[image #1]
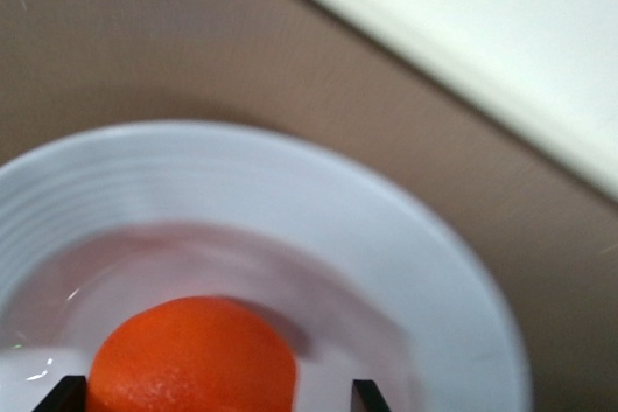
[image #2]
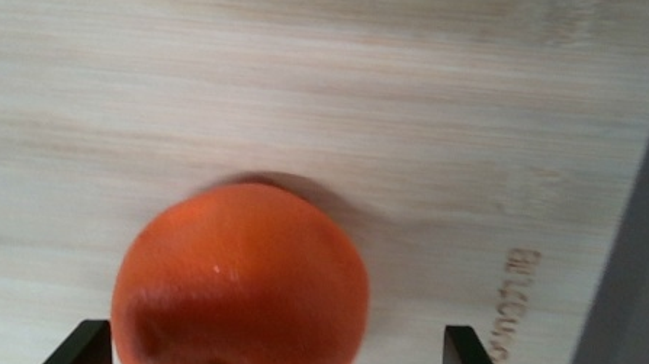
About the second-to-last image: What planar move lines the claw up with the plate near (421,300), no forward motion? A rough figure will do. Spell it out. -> Six centimetres right; four centimetres up.
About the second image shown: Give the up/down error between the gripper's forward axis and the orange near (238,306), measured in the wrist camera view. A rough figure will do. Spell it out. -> Two centimetres up.
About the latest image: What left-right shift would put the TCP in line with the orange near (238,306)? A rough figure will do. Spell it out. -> One centimetre left.
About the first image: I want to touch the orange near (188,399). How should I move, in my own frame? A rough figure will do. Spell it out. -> One centimetre left; two centimetres up; three centimetres back.
